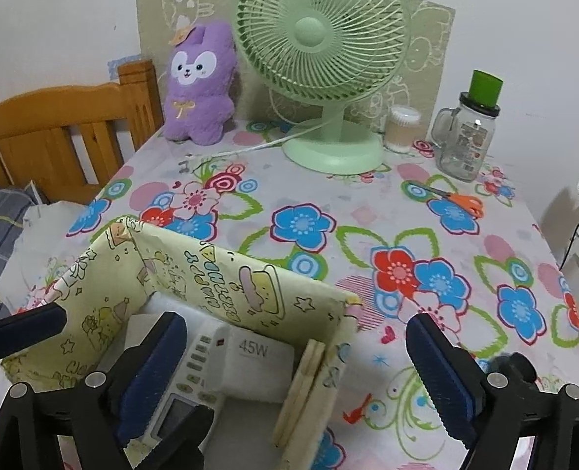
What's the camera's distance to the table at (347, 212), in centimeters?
I'd say 38.2 centimeters.
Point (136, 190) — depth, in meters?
0.406 meters.
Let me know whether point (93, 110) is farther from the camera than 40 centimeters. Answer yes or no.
Yes
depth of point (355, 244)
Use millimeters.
Maybe 341 millimeters.
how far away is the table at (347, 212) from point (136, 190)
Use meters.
0.304 meters
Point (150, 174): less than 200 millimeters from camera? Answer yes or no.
No
